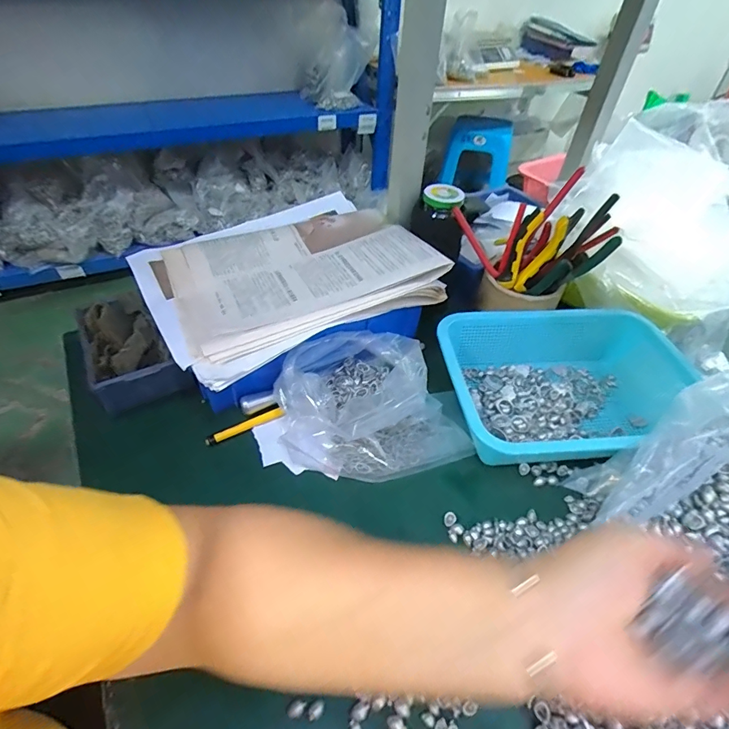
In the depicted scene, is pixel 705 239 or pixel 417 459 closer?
pixel 417 459

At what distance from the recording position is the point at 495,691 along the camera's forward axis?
18.9cm

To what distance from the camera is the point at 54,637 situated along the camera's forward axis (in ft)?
0.57

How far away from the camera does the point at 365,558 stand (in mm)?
229

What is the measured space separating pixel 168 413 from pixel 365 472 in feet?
0.78

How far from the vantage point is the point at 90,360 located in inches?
17.97

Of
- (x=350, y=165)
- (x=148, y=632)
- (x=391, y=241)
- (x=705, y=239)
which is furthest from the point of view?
(x=350, y=165)

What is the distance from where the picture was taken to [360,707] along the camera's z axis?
300 millimetres

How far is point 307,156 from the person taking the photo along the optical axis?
2.04m

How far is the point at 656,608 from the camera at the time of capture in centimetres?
20.8

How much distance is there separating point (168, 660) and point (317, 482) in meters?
0.21

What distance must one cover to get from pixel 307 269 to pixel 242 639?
1.230 feet

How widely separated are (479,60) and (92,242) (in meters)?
2.03

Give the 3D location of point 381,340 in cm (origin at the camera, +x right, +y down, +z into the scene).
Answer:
(1.9, -2.8, 49.0)

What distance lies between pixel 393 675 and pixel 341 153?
2136 millimetres

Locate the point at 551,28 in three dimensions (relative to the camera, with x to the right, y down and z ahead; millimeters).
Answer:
(841, -1512, 1926)

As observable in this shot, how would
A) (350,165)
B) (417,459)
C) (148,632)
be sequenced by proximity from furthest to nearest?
(350,165), (417,459), (148,632)

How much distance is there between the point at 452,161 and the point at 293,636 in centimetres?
215.1

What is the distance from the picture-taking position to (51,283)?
214.8cm

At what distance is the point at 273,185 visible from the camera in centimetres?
211.8

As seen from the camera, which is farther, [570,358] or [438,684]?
[570,358]

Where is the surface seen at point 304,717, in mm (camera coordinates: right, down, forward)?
(-42, 244, 295)

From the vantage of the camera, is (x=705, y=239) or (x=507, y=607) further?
(x=705, y=239)
